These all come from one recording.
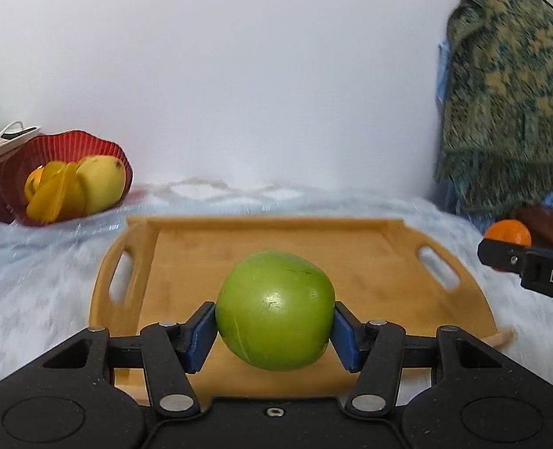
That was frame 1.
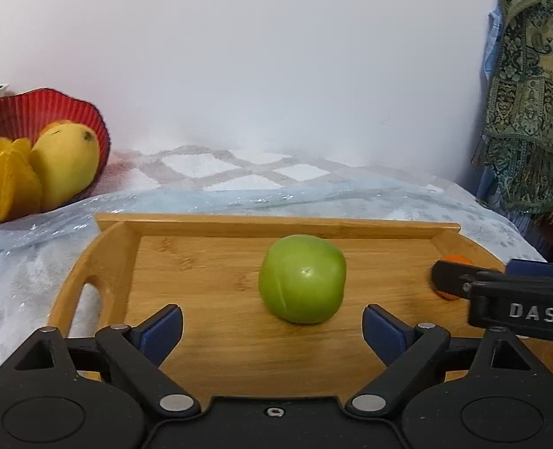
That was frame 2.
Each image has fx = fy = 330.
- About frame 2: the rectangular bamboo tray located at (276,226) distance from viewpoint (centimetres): 29.5
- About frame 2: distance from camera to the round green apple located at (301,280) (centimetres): 19.3
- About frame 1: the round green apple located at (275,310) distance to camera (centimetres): 12.6
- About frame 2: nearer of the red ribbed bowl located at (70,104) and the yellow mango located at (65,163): yellow mango
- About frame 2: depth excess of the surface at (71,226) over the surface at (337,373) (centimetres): 7.2
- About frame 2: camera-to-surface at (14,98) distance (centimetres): 31.7
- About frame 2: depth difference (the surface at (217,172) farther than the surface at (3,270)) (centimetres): 24.3
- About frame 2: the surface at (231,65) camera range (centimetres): 48.8
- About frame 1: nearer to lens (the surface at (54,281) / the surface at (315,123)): surface at (54,281)
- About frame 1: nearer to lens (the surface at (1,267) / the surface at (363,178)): surface at (1,267)
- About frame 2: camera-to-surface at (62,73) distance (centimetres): 42.3
